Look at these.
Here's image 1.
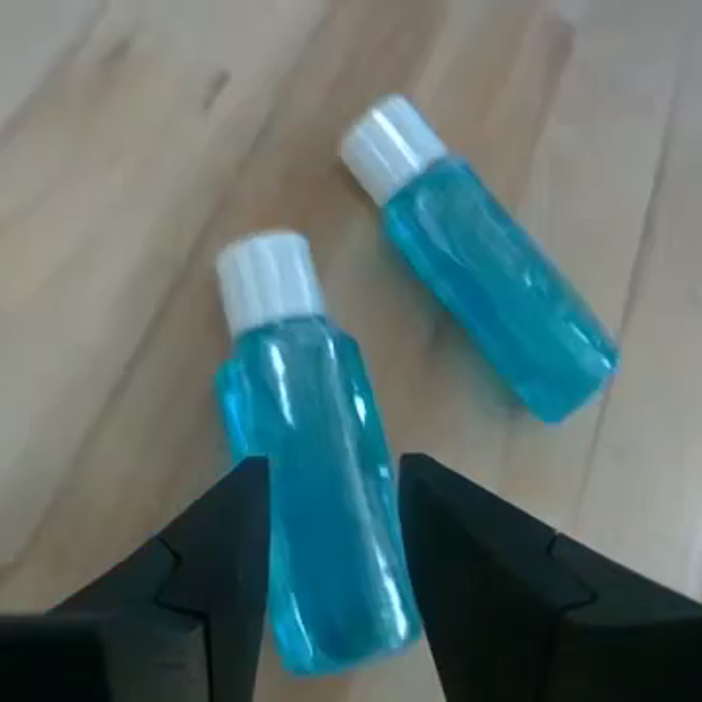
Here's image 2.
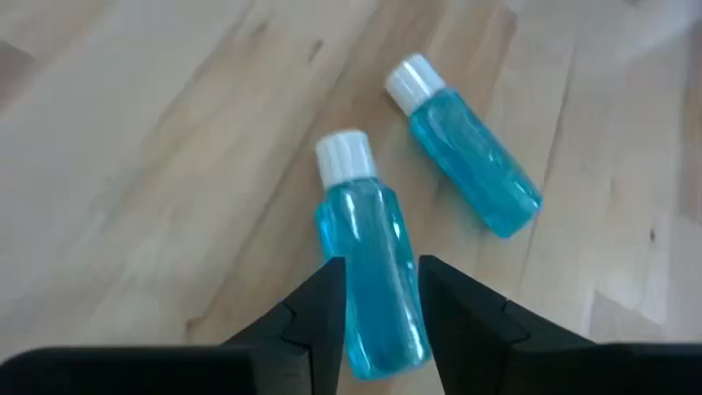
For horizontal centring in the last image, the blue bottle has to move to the left.
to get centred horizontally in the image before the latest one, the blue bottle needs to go left.
